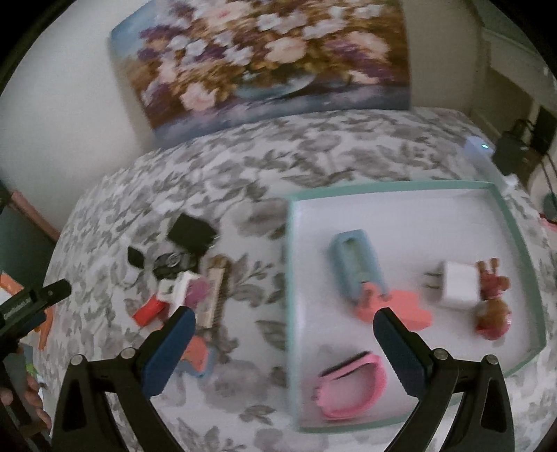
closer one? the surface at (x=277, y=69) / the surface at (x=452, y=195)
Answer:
The surface at (x=452, y=195) is the nearer one.
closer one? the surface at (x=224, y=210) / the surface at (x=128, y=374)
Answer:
The surface at (x=128, y=374) is the nearer one.
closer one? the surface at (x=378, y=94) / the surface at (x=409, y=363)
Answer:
The surface at (x=409, y=363) is the nearer one.
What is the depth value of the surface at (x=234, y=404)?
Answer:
The surface at (x=234, y=404) sits about 15.8 cm away.
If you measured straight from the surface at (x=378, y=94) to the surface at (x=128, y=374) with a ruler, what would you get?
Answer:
Somewhere around 49.7 cm.
